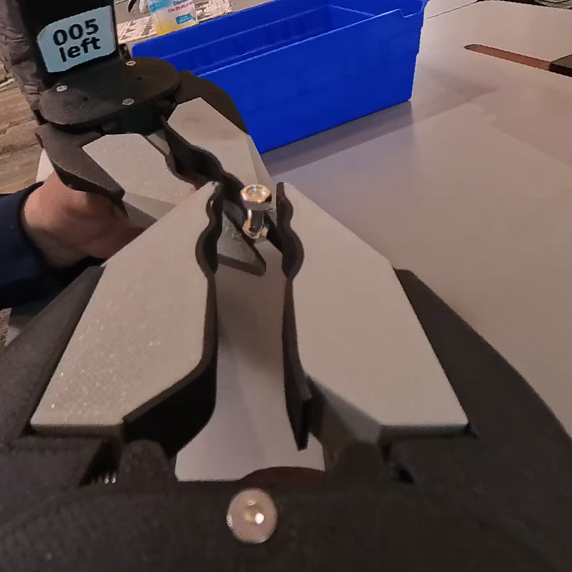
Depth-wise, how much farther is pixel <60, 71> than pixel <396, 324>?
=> Looks like 115 mm.
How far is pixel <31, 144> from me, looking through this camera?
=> Its depth is about 2627 mm.
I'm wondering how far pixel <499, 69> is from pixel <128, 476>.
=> About 571 mm apart.
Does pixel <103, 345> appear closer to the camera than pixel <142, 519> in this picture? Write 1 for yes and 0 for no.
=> 0
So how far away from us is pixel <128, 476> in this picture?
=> 59 mm or so.
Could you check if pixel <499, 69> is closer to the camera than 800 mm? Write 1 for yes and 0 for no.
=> 1
